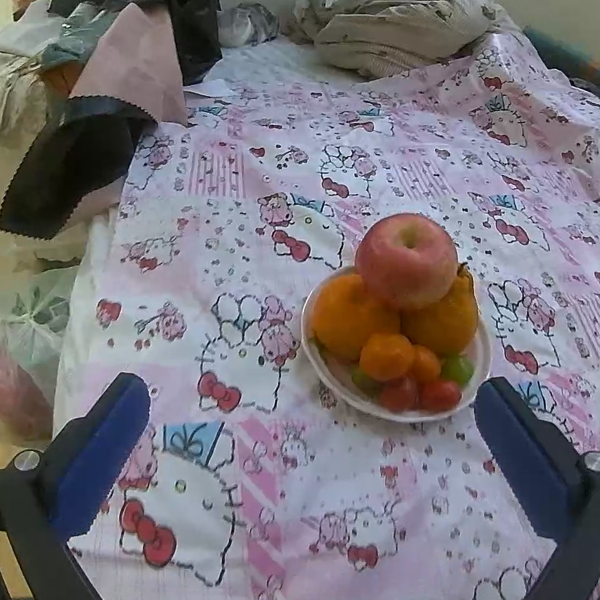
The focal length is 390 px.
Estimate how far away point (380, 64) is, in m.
0.896
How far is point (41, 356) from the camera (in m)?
0.559
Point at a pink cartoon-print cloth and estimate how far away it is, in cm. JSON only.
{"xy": [264, 511], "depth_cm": 24.7}
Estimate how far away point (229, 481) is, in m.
0.261
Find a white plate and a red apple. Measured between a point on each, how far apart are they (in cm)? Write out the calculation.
White plate: pixel (334, 375), depth ≈ 33.5 cm
Red apple: pixel (407, 257), depth ≈ 28.5 cm
Offset in the image plane ≈ 11.7 cm
Depth offset = 33.5 − 28.5 = 5.0 cm
Straight-line distance = √(offset in the image plane² + depth offset²) = √(11.7² + 5.0²) = 12.7 cm
